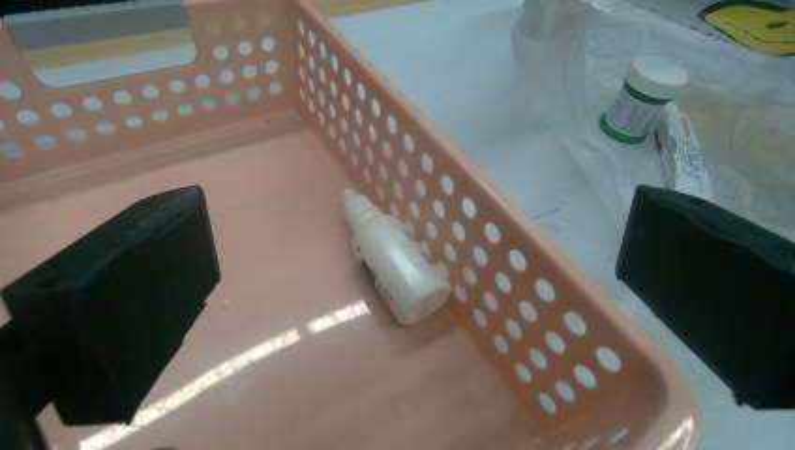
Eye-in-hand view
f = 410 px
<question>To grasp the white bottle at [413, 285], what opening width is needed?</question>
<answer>2.5 cm.</answer>
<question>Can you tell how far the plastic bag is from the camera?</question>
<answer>34.0 cm.</answer>
